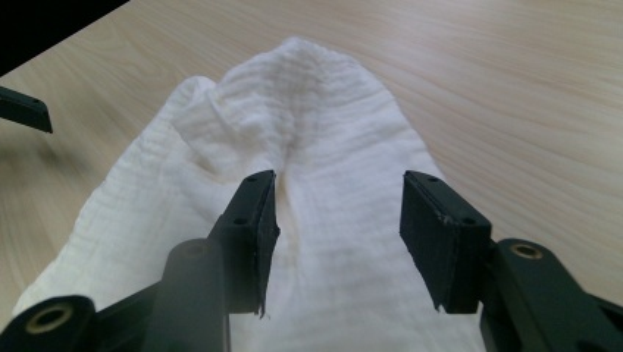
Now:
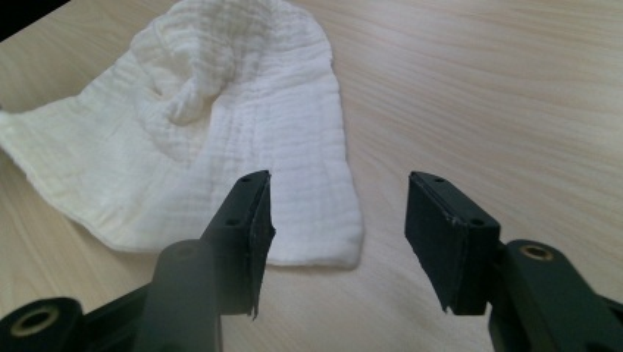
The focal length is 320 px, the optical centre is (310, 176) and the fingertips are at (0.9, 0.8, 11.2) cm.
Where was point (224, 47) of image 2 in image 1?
[287, 111]
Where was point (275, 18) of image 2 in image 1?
[324, 69]
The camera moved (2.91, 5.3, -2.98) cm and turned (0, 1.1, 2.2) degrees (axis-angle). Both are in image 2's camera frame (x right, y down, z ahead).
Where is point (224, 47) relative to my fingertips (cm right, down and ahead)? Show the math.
Match in image 1: (287, 111)
Lens distortion: small
Without the rotation = (287, 111) rotated by (0, -1.1, -2.2) degrees = (278, 112)
Shift in y = 112 - 47 = 65 px
Pixels from centre = 112 - 176 = -64 px
Depth = (focal length × move down - pixels from centre × move ahead) / shift = (320 × 5.3 - (-64) × (-2.98)) / 65 = (1696 - 190.72) / 65 = 1505.28 / 65 = 23.2 cm
Right of the camera = (x - centre x) × depth / focal length = (224 - 310) × 23.2 / 320 = -6.2 cm
Down from the camera = (y - centre y) × depth / focal length = (47 - 176) × 23.2 / 320 = -9.4 cm
Offset = (right, down, depth) - fingertips = (-6.2, -9.4, 23.2) - (0.9, 0.8, 11.2) = (-7.1, -10.2, 12.0) cm
Between the fingers? no
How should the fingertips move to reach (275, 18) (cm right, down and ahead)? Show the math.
Match in image 1: (324, 69)
Lens distortion: small
Without the rotation = (324, 69) rotated by (0, -1.1, -2.2) degrees = (314, 69)
Shift in y = 69 - 18 = 51 px
Pixels from centre = 69 - 176 = -107 px
Depth = (focal length × move down - pixels from centre × move ahead) / shift = (320 × 5.3 - (-107) × (-2.98)) / 51 = (1696 - 318.86) / 51 = 1377.14 / 51 = 27.0 cm
Right of the camera ≈ -3.0 cm
Down from the camera ≈ -13.5 cm
Offset = (right, down, depth) - fingertips = (-3.0, -13.5, 27.0) - (0.9, 0.8, 11.2) = (-3.9, -14.3, 15.8) cm
Between the fingers? no
